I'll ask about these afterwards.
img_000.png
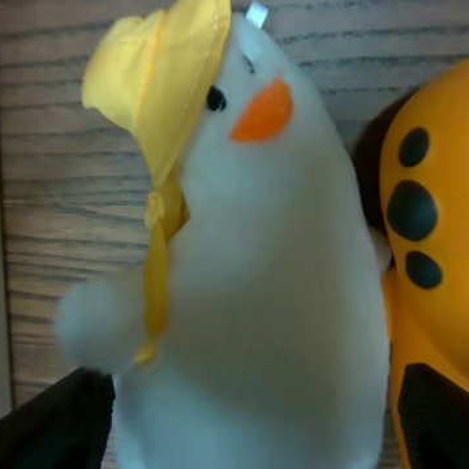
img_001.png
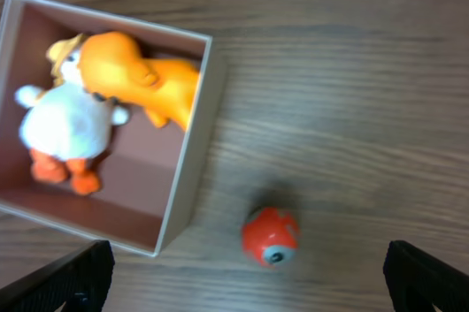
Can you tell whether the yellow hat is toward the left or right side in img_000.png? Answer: left
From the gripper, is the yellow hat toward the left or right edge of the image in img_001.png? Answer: left
